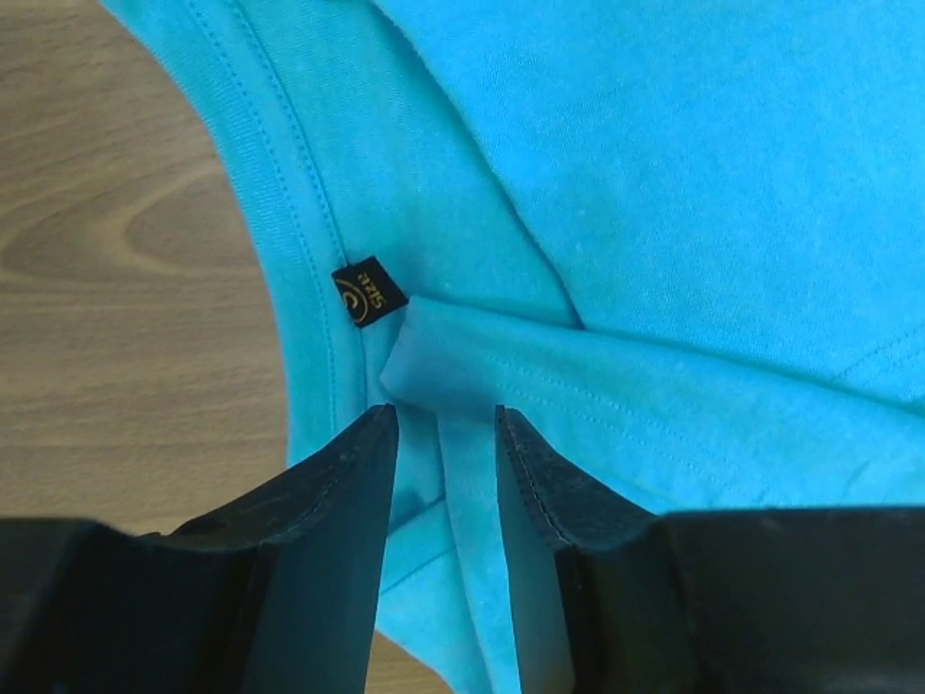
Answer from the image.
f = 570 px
**Question:** Horizontal alignment with the small dark label requires moving which way, left or right?
**Answer:** left

**Question:** Distance the end effector must still advance to come level with the small dark label in millimeters?
**Answer:** 20

**Question:** Quick check: fingertips to the t-shirt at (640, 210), along the approach axis, how far in millimeters?
**Answer:** 33

**Question:** Gripper pointing at the t-shirt with under 40 millimeters of offset from its axis?
**Answer:** no

